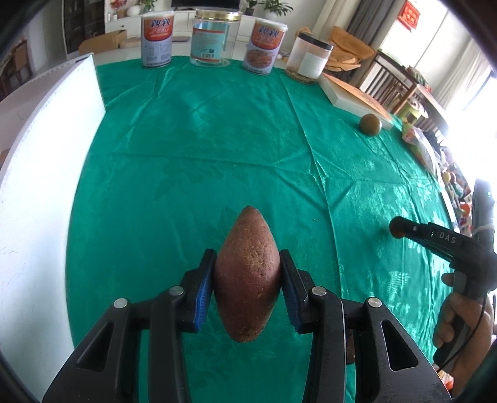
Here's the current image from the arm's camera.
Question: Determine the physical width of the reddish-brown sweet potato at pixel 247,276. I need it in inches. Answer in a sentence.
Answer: Measured across, the reddish-brown sweet potato at pixel 247,276 comes to 1.5 in.

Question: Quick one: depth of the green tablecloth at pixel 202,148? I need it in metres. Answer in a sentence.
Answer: In camera coordinates, the green tablecloth at pixel 202,148 has a depth of 0.204 m.

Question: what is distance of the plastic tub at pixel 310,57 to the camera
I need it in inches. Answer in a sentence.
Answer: The depth of the plastic tub at pixel 310,57 is 11.9 in.

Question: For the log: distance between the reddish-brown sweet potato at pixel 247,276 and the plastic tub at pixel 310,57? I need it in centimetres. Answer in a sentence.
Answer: The estimated distance from the plastic tub at pixel 310,57 to the reddish-brown sweet potato at pixel 247,276 is 43.2 cm.

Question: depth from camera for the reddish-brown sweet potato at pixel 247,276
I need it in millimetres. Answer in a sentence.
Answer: Seen from the camera, the reddish-brown sweet potato at pixel 247,276 lies at a depth of 93 mm.

